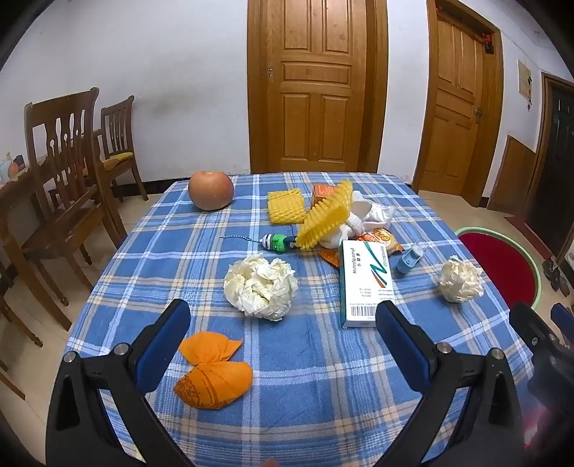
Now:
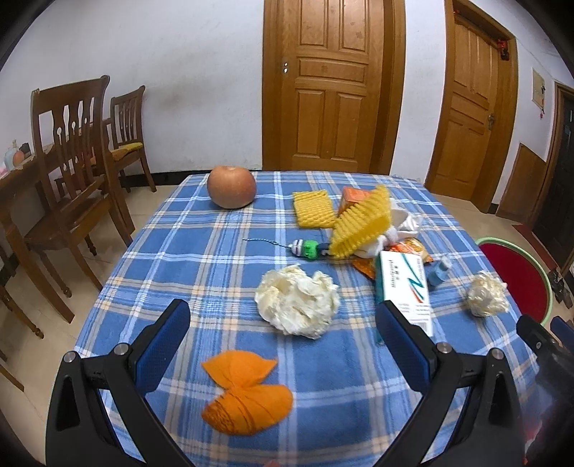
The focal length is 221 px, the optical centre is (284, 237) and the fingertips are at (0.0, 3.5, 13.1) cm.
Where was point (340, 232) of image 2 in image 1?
[305, 224]
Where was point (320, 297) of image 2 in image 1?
[276, 281]
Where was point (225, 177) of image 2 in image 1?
[203, 181]
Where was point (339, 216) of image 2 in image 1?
[309, 211]
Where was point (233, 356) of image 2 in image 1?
[202, 337]
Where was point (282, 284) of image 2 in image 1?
[247, 272]
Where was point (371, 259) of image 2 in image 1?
[337, 249]
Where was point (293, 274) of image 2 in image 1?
[255, 262]
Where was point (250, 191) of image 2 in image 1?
[227, 193]
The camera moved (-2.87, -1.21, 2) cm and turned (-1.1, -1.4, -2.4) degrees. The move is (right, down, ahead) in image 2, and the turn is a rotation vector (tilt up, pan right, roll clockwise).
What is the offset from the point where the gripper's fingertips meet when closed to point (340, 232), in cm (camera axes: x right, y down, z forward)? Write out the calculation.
Same point in image 1: (305, 224)
Lens distortion: small
With the camera's turn undone = (305, 224) rotated by (1.1, 1.4, 2.4) degrees = (311, 221)
Parallax in x = 311 - 340 = -29 px
Pixels from centre = 311 - 284 = 27 px
Depth = (focal length * move right - pixels from centre * move ahead) / parallax = (221 * (-2.87) - 27 * 2) / (-29) = (-634.27 - 54) / (-29) = -688.27 / (-29) = 23.7 cm
Right of the camera ≈ 6.2 cm
Down from the camera ≈ -0.6 cm
From the fingertips = (right, down, depth) - fingertips = (6.2, -0.6, 23.7) - (0.0, 3.5, 13.1) = (6.2, -4.1, 10.6) cm
Between the fingers? no
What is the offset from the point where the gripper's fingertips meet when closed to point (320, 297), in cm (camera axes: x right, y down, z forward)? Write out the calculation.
Same point in image 1: (276, 281)
Lens distortion: small
With the camera's turn undone = (276, 281) rotated by (1.1, 1.4, 2.4) degrees = (280, 276)
Parallax in x = 280 - 320 = -40 px
Pixels from centre = 280 - 284 = -4 px
Depth = (focal length * move right - pixels from centre * move ahead) / parallax = (221 * (-2.87) - (-4) * 2) / (-40) = (-634.27 - (-8)) / (-40) = -626.27 / (-40) = 15.7 cm
Right of the camera = (x - centre x) * depth / focal length = (320 - 284) * 15.7 / 221 = 2.6 cm
Down from the camera = (y - centre y) * depth / focal length = (297 - 237) * 15.7 / 221 = 4.3 cm
From the fingertips = (right, down, depth) - fingertips = (2.6, 4.3, 15.7) - (0.0, 3.5, 13.1) = (2.6, 0.8, 2.6) cm
Between the fingers? no
